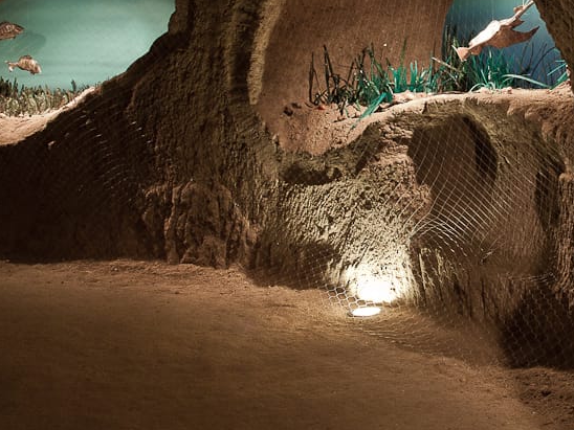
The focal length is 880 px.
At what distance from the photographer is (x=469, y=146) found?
440 centimetres

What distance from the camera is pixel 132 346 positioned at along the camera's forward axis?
151 inches

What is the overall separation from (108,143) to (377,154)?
194 cm

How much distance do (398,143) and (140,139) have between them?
1.80m

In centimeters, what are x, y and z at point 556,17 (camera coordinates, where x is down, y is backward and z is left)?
(-81, -341, -110)

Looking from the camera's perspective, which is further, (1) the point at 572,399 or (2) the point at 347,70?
(2) the point at 347,70

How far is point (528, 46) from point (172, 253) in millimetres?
2531

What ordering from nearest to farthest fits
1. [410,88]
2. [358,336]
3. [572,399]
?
[572,399] → [358,336] → [410,88]

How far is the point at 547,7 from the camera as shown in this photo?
3450mm

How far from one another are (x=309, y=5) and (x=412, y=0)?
0.75 meters

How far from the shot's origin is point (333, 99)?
558 centimetres

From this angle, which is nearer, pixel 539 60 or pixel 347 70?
pixel 539 60

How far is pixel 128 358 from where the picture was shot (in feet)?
12.1

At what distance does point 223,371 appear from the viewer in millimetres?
3674

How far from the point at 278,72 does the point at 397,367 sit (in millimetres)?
2293

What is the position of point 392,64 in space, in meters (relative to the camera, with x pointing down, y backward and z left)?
(-1.02, -5.86, -0.72)

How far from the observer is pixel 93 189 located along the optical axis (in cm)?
590

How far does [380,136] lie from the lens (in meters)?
4.66

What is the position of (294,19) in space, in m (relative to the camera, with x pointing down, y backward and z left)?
(-1.23, -5.50, -0.07)

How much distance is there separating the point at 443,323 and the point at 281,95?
1.91m

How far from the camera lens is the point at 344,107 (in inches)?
215

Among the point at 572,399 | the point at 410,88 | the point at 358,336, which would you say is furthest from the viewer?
the point at 410,88

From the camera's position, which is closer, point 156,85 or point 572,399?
point 572,399
